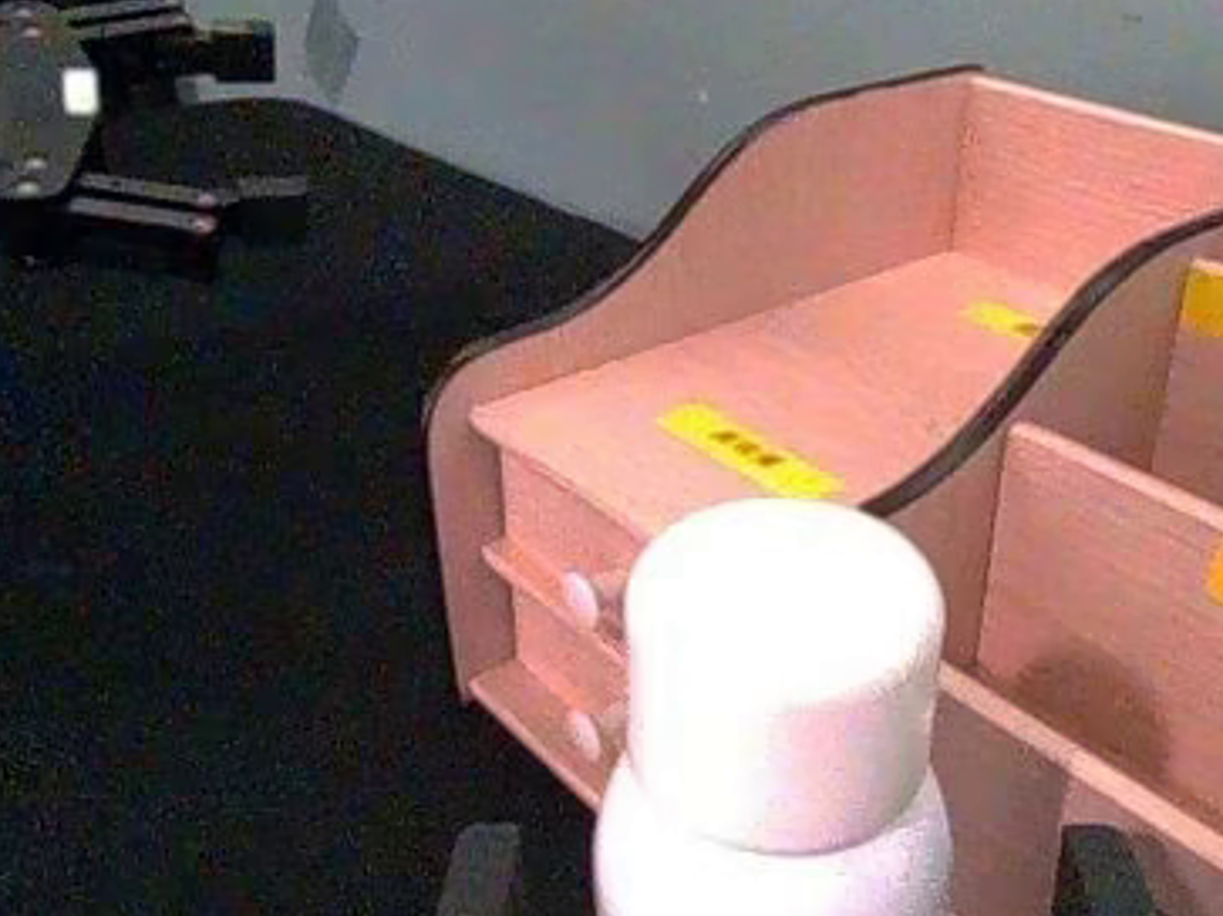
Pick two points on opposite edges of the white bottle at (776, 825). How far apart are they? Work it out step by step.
Actual size ≈ 4.0 cm
Edge pixels: (597, 831), (943, 821)
Size in the image = sqrt((943 - 597)^2 + (831 - 821)^2) = 346 px
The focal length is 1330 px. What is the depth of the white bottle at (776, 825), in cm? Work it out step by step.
Depth = focal length * actual size / size in the image = 1330 * 4.0 / 346 = 15.4 cm
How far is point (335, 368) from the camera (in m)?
0.516
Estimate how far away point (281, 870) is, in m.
0.293
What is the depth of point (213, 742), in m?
0.329
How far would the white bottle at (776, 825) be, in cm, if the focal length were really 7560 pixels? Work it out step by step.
Depth = focal length * actual size / size in the image = 7560 * 4.0 / 346 = 87.4 cm
